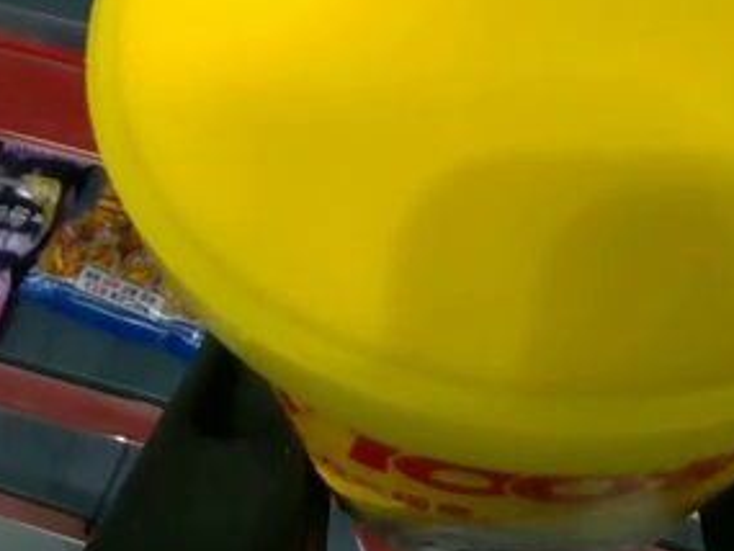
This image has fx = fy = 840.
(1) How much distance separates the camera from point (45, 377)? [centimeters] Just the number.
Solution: 67.7
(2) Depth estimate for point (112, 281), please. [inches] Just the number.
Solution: 26.6
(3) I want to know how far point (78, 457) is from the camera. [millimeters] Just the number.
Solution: 1038
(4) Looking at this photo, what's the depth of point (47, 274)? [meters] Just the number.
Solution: 0.684
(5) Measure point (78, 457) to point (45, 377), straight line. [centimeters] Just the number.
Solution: 39.6
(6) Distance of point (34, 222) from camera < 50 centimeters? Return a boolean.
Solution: False
